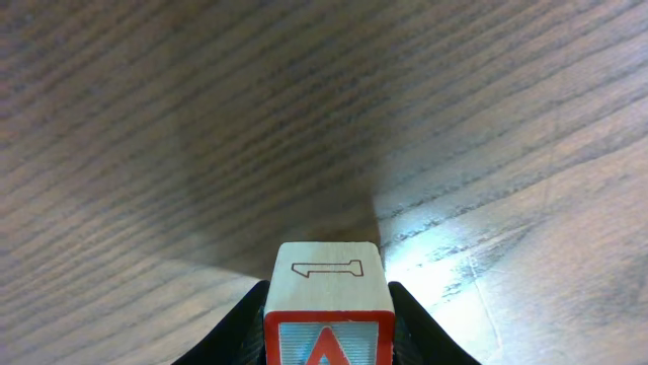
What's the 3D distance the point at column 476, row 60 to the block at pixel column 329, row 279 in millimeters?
67 millimetres
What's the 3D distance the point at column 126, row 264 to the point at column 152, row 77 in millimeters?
58 millimetres
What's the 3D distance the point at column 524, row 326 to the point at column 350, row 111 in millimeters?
97 millimetres
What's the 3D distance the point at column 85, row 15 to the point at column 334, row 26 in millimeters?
60 millimetres
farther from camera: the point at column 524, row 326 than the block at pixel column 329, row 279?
yes
